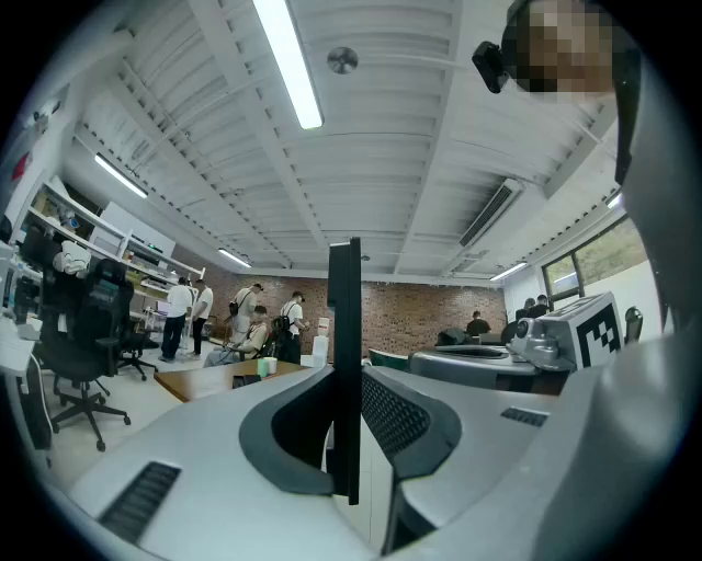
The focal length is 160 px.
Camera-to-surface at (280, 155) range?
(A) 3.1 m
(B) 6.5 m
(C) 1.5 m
(C)
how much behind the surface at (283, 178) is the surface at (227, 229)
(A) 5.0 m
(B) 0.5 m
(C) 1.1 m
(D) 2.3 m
(C)
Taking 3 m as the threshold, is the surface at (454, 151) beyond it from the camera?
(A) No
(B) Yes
(A)
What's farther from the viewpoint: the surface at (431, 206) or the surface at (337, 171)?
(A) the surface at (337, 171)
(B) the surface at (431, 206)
(B)
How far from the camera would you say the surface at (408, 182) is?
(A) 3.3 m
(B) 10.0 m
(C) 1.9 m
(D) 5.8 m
(C)
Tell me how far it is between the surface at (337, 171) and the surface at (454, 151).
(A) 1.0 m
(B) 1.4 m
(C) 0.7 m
(B)
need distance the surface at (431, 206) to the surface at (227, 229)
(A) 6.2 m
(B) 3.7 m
(B)
